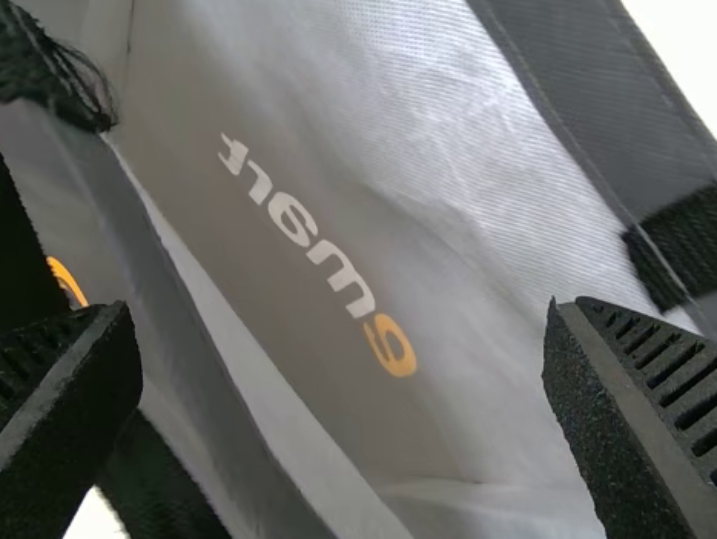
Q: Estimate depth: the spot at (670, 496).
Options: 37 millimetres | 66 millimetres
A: 66 millimetres
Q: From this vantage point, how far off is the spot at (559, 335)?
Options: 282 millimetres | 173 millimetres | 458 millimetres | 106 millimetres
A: 106 millimetres
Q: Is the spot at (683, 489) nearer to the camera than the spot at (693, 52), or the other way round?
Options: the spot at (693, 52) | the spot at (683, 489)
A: the spot at (683, 489)
